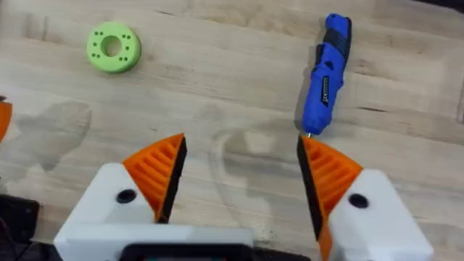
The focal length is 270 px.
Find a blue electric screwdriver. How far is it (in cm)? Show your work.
Pixel: (332, 50)
Edge pixels: (315, 134), (340, 15)
Size in the image = sqrt((340 - 315)**2 + (134 - 15)**2) = 122 px
Actual size ~ 20.1 cm
Distance from the camera = focal length * actual size / size in the image = 270 * 20.1 / 122 = 44.5 cm
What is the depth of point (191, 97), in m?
0.477
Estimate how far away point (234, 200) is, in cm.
47.3
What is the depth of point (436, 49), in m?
0.467
